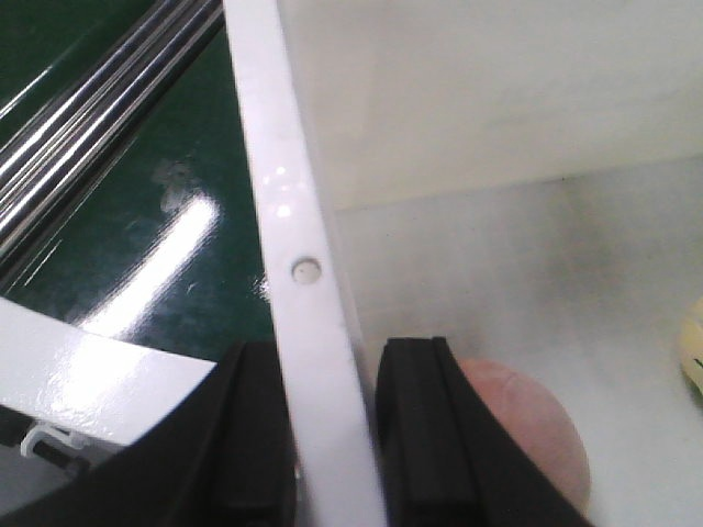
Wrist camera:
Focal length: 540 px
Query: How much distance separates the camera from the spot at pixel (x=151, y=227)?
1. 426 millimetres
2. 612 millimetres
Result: 1
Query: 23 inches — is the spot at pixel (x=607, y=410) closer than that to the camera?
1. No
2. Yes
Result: 2
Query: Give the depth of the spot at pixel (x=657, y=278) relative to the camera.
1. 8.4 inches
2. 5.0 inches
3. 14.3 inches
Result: 3
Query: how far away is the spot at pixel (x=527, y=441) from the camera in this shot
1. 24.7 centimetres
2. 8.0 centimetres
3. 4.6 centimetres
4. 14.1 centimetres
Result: 1
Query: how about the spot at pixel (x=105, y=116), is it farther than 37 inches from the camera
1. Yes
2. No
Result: 2
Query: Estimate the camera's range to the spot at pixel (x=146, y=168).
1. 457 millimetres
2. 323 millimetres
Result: 1
